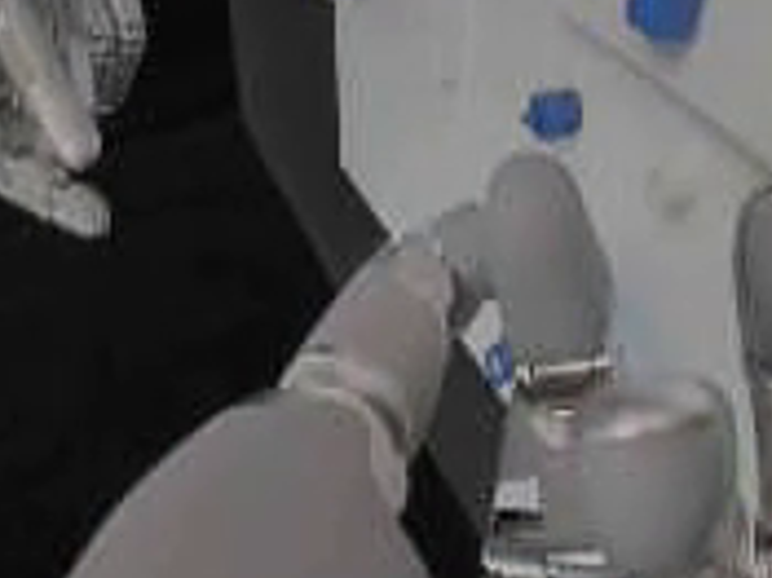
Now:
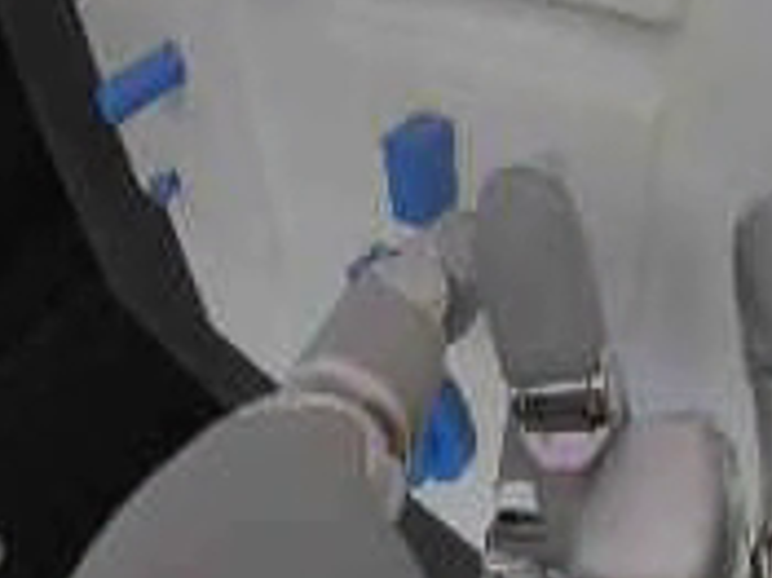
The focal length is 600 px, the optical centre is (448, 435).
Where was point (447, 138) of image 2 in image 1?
out of view
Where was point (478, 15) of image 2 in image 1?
out of view
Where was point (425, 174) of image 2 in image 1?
out of view
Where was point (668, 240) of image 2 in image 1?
out of view
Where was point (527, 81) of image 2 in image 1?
out of view
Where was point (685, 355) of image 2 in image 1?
out of view
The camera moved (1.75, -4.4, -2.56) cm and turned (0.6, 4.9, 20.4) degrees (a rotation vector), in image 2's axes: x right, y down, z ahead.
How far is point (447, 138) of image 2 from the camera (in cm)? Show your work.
In image 1: out of view, so can't triangulate
Depth ≈ 15.4 cm
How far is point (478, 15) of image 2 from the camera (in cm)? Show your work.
In image 1: out of view, so can't triangulate
Depth ≈ 13.2 cm
